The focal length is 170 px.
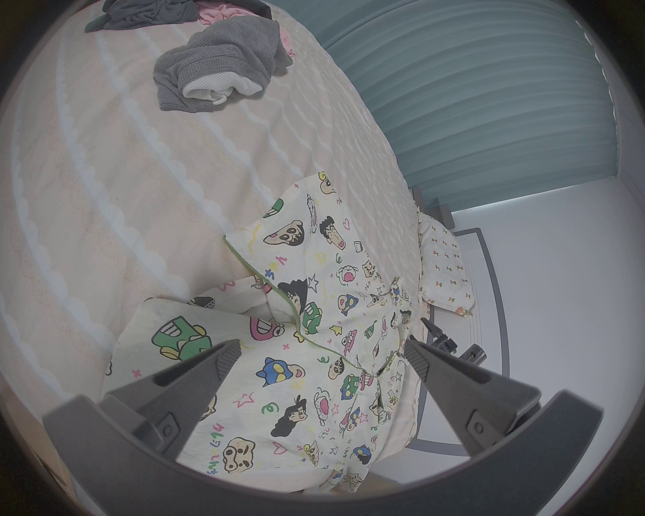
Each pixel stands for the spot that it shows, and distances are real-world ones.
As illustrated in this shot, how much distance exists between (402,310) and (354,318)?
269 millimetres

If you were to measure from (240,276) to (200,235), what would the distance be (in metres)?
0.058

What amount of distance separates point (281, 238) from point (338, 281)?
132mm

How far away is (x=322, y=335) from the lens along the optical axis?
23.2 cm

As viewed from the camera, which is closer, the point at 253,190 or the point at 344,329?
the point at 253,190

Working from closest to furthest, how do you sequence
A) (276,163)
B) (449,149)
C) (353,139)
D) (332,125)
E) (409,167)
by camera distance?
(276,163) → (332,125) → (353,139) → (449,149) → (409,167)

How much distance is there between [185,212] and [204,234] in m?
0.029

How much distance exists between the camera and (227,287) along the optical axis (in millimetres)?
160

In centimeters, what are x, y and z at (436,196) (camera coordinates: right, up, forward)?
(107.0, 57.5, 139.2)

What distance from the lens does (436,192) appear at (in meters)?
1.361

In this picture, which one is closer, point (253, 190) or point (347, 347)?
point (253, 190)

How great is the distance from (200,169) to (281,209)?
0.108 m

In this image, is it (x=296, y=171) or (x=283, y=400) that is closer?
(x=283, y=400)

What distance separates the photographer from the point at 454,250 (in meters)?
1.005

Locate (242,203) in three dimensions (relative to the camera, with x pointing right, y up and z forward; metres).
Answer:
(-0.092, 0.063, 0.186)

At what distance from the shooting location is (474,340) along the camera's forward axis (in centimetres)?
69.6

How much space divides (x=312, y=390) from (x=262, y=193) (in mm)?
281

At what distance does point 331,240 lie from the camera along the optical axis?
11.49 inches

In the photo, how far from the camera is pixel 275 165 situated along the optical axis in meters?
0.234

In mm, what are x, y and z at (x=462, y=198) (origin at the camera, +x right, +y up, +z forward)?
(1291, 551, 1280)

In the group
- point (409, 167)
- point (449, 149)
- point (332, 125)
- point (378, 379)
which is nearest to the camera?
point (378, 379)

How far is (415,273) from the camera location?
754 millimetres

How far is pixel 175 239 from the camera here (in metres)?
0.132
